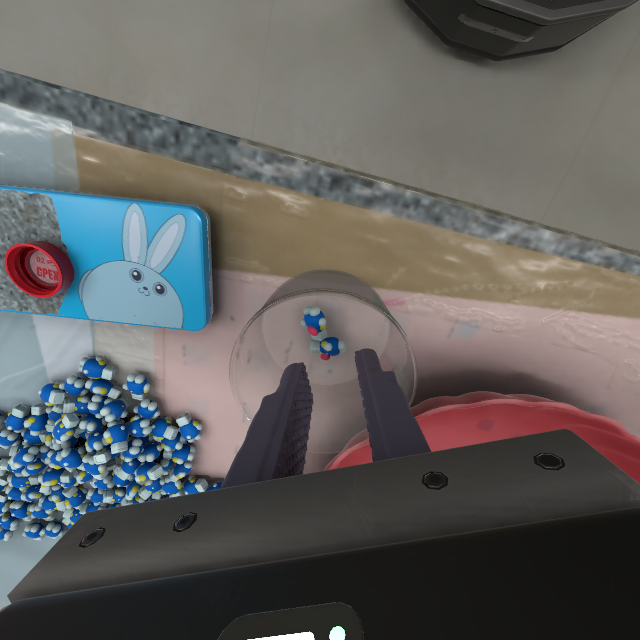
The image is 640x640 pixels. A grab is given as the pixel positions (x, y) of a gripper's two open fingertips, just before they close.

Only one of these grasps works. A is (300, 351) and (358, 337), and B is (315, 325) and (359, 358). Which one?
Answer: A

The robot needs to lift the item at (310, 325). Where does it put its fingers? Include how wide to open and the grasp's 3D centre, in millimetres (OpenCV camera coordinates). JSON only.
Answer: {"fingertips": [[290, 335], [357, 318]], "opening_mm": 43, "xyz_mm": [2, 4, 199]}

